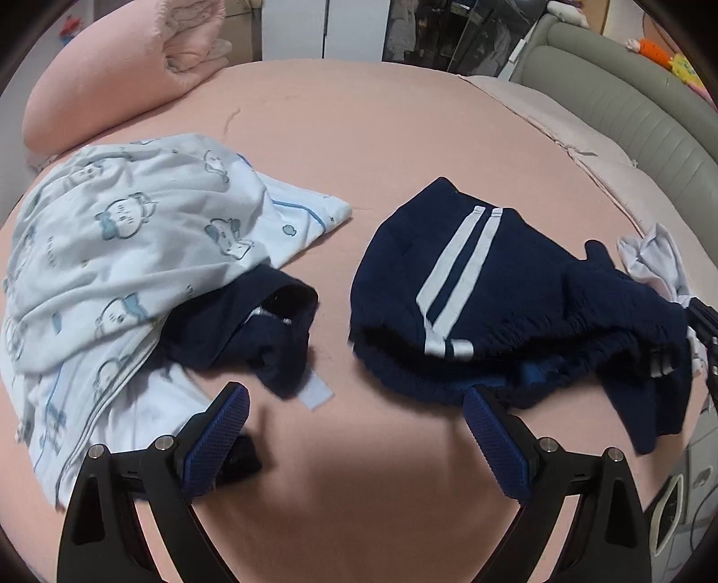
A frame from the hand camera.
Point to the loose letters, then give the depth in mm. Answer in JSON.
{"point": null, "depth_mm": null}

